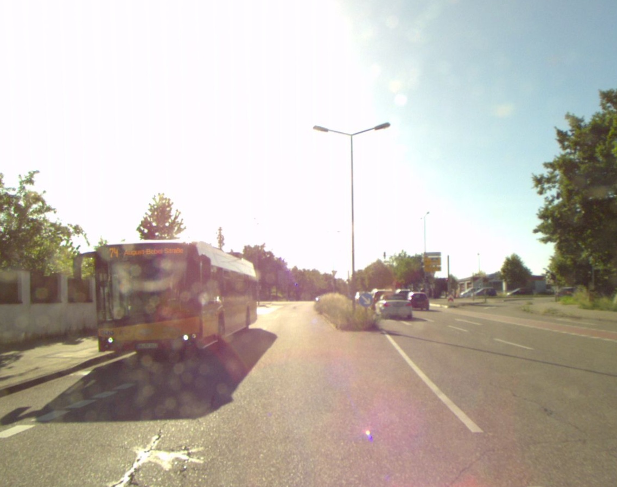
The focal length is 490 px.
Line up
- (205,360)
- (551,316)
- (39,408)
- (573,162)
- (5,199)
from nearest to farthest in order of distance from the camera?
(39,408) < (205,360) < (5,199) < (551,316) < (573,162)

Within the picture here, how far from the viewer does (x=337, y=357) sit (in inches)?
464

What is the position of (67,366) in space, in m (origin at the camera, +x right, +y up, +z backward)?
(-5.57, -2.85, -11.06)

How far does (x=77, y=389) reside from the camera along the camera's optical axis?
29.7ft

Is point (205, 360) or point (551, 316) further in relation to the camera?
point (551, 316)

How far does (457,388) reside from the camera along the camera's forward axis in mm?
7988

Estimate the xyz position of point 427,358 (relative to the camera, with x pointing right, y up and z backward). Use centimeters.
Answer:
(282, -275, -1151)

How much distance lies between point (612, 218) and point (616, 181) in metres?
1.90

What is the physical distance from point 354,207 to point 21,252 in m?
13.0

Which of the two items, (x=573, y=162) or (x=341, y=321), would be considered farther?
(x=573, y=162)

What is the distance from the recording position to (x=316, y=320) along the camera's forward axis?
26.0 metres

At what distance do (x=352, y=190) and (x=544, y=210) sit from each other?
1564cm

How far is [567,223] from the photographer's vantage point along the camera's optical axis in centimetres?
2965

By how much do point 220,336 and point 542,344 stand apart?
30.6ft

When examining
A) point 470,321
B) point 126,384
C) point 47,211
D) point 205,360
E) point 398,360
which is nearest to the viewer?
point 126,384

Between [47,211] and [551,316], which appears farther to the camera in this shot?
[551,316]

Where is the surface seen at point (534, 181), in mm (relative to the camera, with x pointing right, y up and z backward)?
(14526, 3842, -32675)

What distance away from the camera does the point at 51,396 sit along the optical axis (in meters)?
8.45

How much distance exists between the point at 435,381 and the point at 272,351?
626cm

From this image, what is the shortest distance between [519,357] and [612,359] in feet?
6.40

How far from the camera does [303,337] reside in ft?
57.6

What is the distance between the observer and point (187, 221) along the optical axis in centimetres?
4639

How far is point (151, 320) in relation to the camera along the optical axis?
37.1ft
